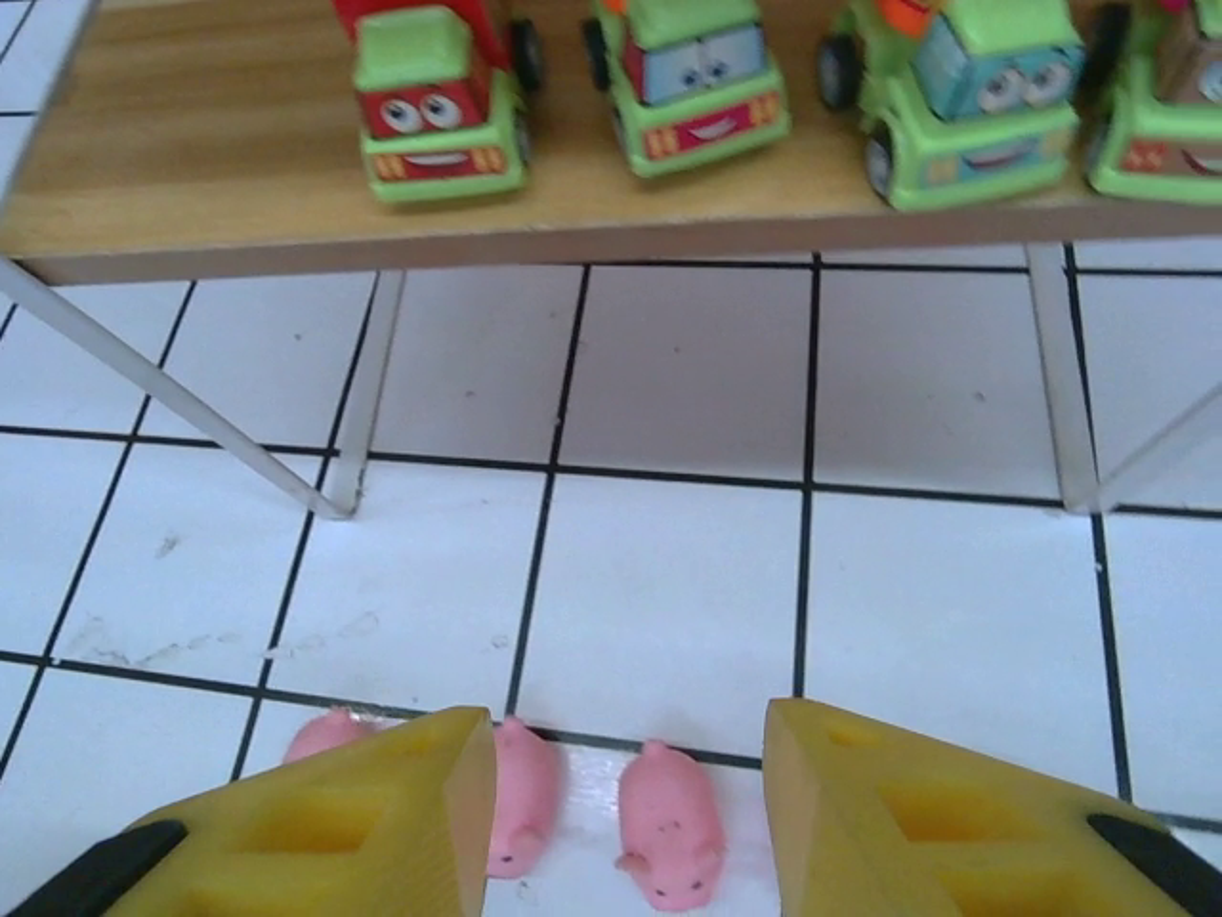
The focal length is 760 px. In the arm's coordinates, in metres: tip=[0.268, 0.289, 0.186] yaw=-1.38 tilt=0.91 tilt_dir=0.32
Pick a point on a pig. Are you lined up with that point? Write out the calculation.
Pig: pixel (673, 835)
Spot straight below the gripper: (710, 786)
Gap right in the image: about -0.012 m
Gap up in the image: about -0.013 m
Image right, in the arm's axes = (cos(yaw), sin(yaw)) = (cos(-1.38), sin(-1.38)) = (0.190, -0.982)
Image up, in the arm's axes = (-sin(yaw), cos(yaw)) = (0.982, 0.190)
Move = gap right * image right + gap up * image up = -0.012 * (0.190, -0.982) + (-0.013) * (0.982, 0.190) = (-0.015, 0.009) m
Goal = tip + move = (0.268, 0.289) + (-0.015, 0.009) = (0.253, 0.298) m
Length of the move = sqrt((-0.015)^2 + 0.009^2) = 0.017 m
Lined up (within 0.02 m)? 0.017 < 0.02, so yes
